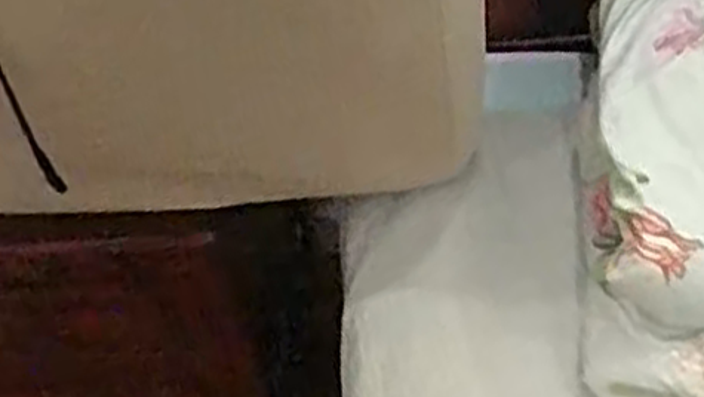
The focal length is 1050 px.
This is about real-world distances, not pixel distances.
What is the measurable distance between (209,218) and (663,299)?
0.564 m

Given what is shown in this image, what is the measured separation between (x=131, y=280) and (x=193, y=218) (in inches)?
4.42

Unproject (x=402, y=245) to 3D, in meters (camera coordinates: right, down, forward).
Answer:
(0.056, 0.051, 1.154)

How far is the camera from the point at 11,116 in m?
1.213

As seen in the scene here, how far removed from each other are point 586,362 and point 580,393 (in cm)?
3.3

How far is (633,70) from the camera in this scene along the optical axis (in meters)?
0.935

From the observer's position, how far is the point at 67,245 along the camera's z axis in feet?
4.096

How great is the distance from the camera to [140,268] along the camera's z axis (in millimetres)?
1259

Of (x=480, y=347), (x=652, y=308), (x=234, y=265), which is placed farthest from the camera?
(x=234, y=265)

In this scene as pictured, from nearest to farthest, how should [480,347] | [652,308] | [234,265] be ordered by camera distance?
[652,308]
[480,347]
[234,265]

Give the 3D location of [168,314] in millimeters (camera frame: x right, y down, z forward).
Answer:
(-221, 140, 1293)

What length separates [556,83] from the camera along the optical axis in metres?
1.288

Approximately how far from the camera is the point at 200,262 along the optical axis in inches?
49.71

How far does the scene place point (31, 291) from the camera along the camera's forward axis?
1.287m

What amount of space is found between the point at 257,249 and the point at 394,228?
0.186 meters

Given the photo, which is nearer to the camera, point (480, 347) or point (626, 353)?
point (626, 353)

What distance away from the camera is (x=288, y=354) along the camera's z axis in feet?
4.363

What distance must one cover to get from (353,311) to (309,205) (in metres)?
0.164

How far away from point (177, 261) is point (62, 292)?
0.140m

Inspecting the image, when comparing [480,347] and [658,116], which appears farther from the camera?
[480,347]

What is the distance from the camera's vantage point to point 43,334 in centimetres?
130.5

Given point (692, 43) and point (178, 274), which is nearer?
point (692, 43)

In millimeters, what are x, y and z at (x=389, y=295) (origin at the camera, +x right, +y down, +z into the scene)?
(40, 103, 1121)
